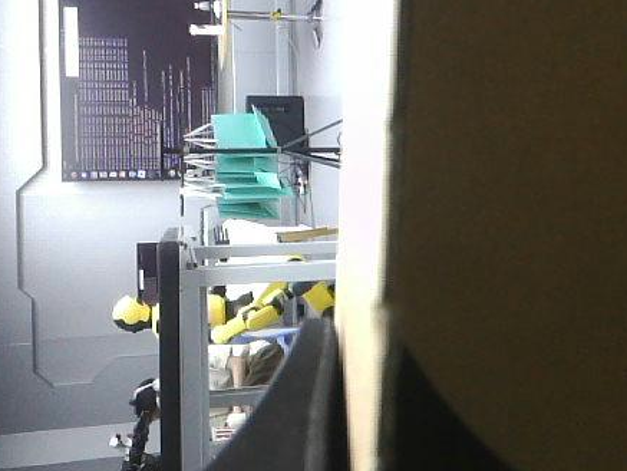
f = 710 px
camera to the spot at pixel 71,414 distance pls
249.5 in
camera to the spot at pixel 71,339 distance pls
245.2 in
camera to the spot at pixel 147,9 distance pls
238.5 in
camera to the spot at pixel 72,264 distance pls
242.1 in
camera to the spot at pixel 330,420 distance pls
3.5 in
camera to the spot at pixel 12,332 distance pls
240.5 in
